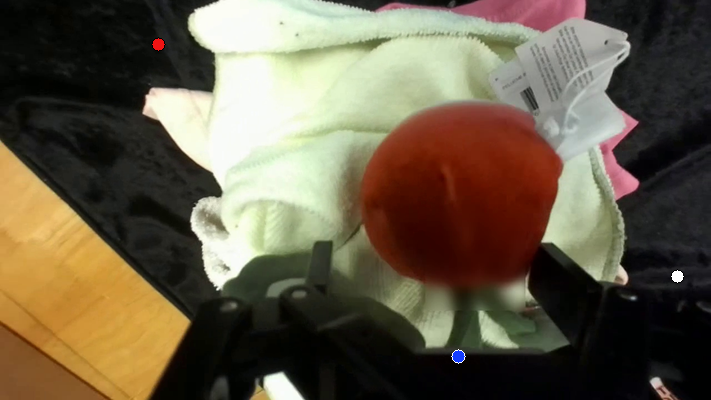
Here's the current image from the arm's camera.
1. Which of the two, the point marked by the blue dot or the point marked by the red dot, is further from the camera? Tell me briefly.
The point marked by the red dot, I'd say.
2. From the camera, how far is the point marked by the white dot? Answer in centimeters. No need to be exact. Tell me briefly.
Its depth is about 29 cm.
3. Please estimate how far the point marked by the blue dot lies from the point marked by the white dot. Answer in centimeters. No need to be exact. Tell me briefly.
Around 28 cm, point to point.
